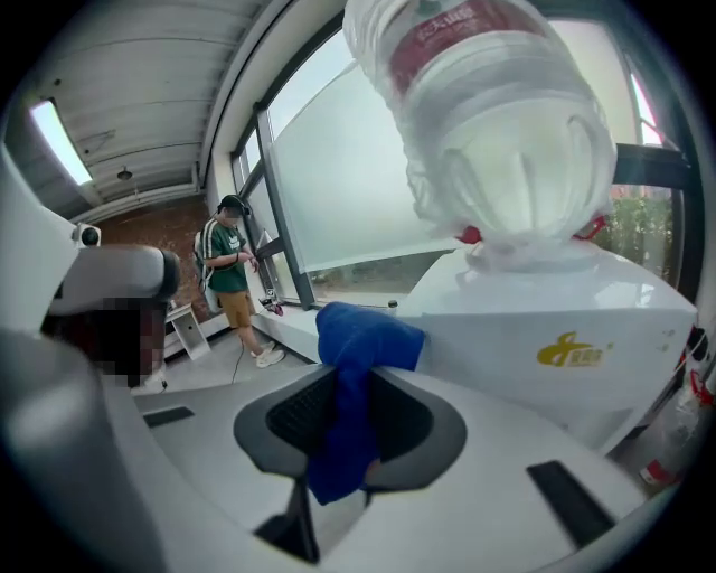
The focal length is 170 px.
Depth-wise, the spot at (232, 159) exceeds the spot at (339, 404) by 63.9 inches.
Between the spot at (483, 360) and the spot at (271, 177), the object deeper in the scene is the spot at (271, 177).
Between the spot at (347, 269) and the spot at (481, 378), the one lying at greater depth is the spot at (347, 269).
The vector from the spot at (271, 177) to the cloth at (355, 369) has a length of 69.0 inches.
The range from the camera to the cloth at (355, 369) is 3.8 inches.
